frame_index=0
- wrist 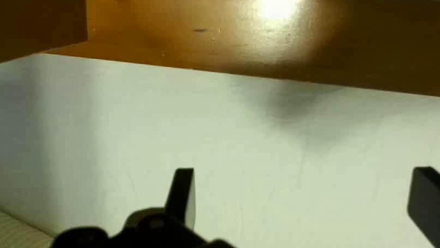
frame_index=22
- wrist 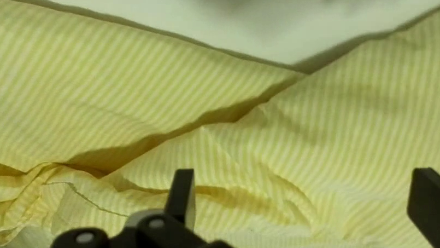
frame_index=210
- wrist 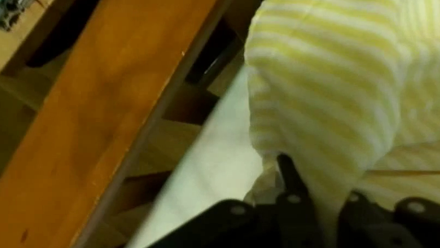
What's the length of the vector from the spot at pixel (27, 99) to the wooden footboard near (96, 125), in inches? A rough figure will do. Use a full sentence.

Taking depth into account, the spot at pixel (27, 99) and the wooden footboard near (96, 125) are 48in apart.

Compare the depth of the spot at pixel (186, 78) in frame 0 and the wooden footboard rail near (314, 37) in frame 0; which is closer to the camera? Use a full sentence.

For the spot at pixel (186, 78) in frame 0 versus the wooden footboard rail near (314, 37) in frame 0, closer to the camera is the wooden footboard rail near (314, 37) in frame 0.

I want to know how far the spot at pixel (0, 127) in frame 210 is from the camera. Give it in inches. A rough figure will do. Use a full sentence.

The camera is separated from the spot at pixel (0, 127) in frame 210 by 54in.

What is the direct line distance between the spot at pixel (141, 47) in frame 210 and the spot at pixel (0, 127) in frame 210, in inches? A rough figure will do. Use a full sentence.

In the real scene, the spot at pixel (141, 47) in frame 210 and the spot at pixel (0, 127) in frame 210 are separated by 52in, point to point.

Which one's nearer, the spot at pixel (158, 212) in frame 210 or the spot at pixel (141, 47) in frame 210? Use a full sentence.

Comparing the spot at pixel (158, 212) in frame 210 with the spot at pixel (141, 47) in frame 210, the nearer to the camera is the spot at pixel (141, 47) in frame 210.

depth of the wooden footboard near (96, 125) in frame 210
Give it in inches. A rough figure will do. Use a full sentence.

In camera coordinates, the wooden footboard near (96, 125) in frame 210 has a depth of 9in.

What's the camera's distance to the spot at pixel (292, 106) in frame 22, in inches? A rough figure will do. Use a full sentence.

The spot at pixel (292, 106) in frame 22 is at a depth of 14in.

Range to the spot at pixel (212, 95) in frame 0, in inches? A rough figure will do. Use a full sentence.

The depth of the spot at pixel (212, 95) in frame 0 is 17in.

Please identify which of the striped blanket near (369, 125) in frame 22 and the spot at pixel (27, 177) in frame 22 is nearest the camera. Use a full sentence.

Looking at the striped blanket near (369, 125) in frame 22 and the spot at pixel (27, 177) in frame 22, what sits nearer the lens is the striped blanket near (369, 125) in frame 22.

